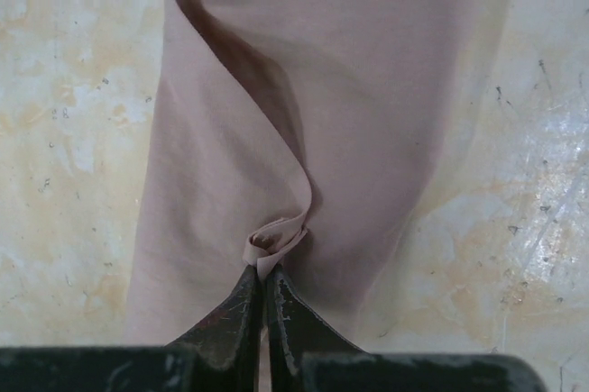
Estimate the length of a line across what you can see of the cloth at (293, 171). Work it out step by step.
Real size ≈ 10.5 cm
Edges: (149, 152), (423, 188)
Size in pixels = √((423 − 149)² + (188 − 152)²) = 276 px
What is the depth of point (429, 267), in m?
0.13
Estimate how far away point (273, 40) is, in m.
0.13
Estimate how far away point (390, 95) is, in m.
0.12
